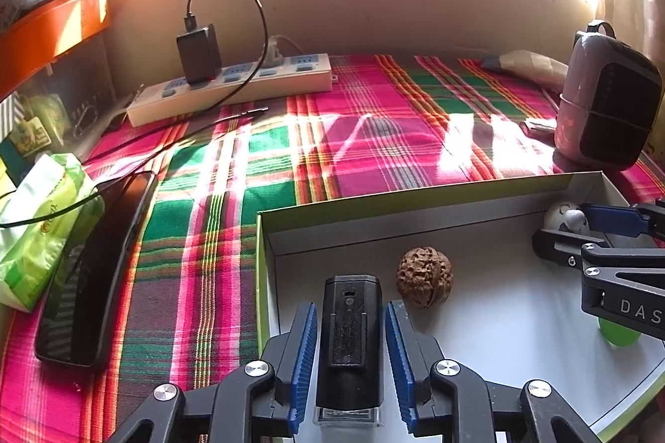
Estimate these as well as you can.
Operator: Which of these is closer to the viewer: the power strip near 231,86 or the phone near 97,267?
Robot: Should be the phone.
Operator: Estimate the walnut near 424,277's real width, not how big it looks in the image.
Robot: I'd put it at 2.7 cm.
